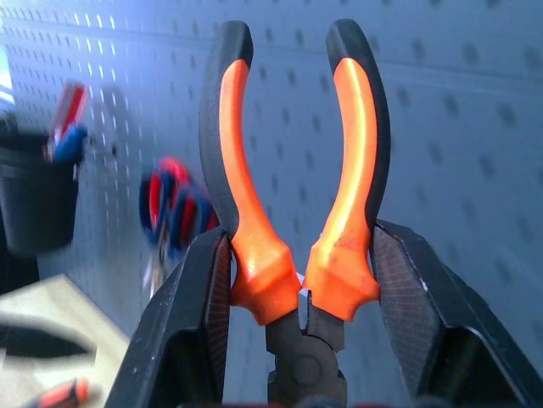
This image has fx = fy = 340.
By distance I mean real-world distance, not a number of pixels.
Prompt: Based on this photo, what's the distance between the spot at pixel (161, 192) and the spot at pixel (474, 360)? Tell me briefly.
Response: approx 27.0 centimetres

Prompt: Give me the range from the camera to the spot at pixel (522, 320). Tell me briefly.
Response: About 15.8 centimetres from the camera.

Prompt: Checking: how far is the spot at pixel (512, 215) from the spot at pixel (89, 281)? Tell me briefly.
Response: Approximately 51.6 centimetres.

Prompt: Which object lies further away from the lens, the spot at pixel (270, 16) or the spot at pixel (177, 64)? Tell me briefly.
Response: The spot at pixel (177, 64).

